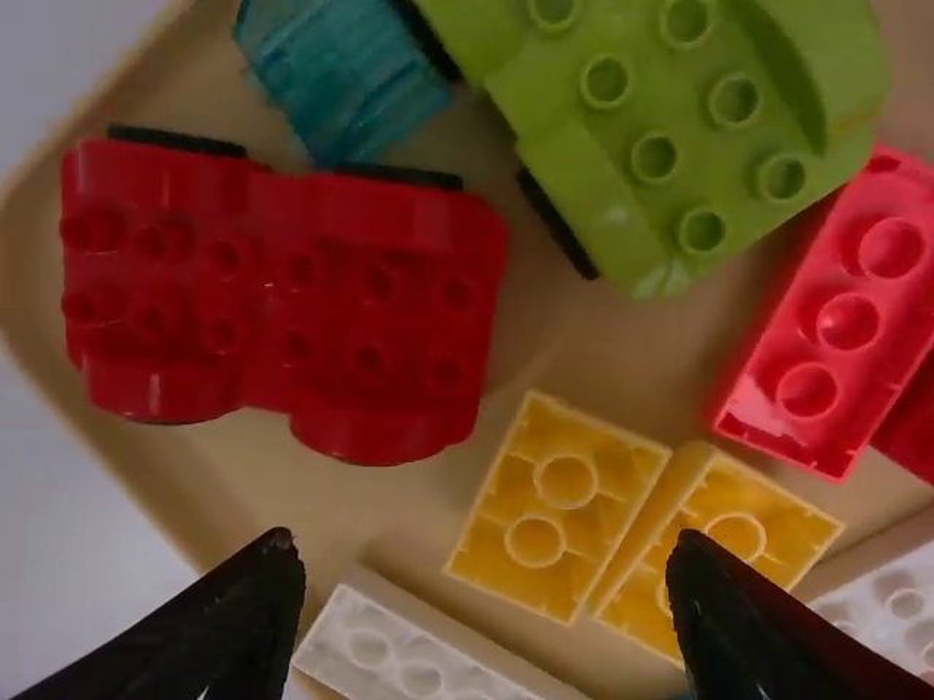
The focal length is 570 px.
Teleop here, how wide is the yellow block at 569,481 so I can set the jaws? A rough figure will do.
3 cm
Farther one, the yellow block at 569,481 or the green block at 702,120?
The yellow block
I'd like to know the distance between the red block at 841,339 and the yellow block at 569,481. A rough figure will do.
7 cm
